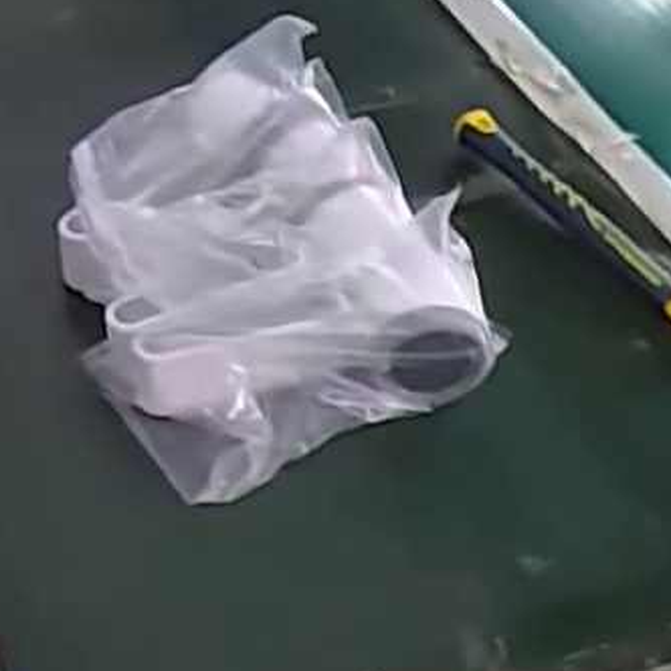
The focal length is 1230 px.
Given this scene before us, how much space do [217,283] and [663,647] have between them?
251 mm

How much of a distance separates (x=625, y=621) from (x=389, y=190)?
0.241m

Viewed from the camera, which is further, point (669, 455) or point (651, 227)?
point (651, 227)

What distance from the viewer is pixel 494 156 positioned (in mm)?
725

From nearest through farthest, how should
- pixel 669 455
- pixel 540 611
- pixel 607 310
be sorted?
pixel 540 611 < pixel 669 455 < pixel 607 310

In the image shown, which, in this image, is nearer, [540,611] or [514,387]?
[540,611]

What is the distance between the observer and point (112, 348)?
22.41 inches

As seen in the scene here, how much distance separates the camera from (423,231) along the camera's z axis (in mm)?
576

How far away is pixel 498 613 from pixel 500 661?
0.026 metres

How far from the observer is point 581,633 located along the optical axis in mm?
527

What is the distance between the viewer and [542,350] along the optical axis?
638 mm

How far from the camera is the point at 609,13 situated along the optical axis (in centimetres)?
219.2

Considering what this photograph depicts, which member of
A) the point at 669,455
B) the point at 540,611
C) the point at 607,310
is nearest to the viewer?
the point at 540,611

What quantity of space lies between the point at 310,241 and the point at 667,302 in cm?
19.0

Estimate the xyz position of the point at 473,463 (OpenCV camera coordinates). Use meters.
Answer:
(0.065, 0.060, 0.593)

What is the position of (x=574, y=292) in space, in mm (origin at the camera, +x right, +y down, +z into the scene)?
(127, -24, 662)

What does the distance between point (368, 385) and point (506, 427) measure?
72 millimetres

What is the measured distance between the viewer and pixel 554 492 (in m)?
0.572

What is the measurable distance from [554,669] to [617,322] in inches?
8.00

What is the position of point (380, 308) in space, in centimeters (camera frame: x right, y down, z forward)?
(2.1, -1.3, 57.0)

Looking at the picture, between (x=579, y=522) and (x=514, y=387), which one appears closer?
(x=579, y=522)

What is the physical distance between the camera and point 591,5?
2.207 meters

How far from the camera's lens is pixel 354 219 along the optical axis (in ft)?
1.976
